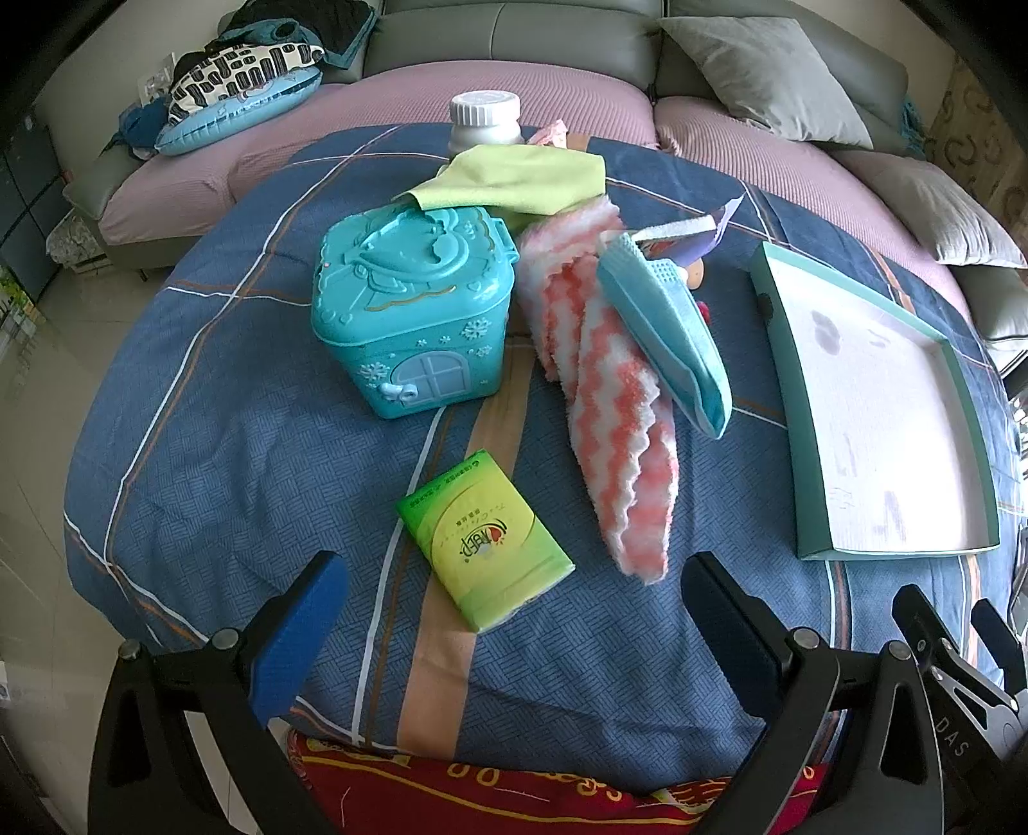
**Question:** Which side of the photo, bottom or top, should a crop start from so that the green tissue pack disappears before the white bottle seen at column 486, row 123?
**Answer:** bottom

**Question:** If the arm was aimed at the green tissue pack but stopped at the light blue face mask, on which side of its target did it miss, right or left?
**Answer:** right

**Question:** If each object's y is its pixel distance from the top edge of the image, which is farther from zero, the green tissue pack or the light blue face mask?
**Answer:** the green tissue pack

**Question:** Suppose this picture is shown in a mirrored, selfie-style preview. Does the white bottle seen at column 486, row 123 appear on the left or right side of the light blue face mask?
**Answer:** right

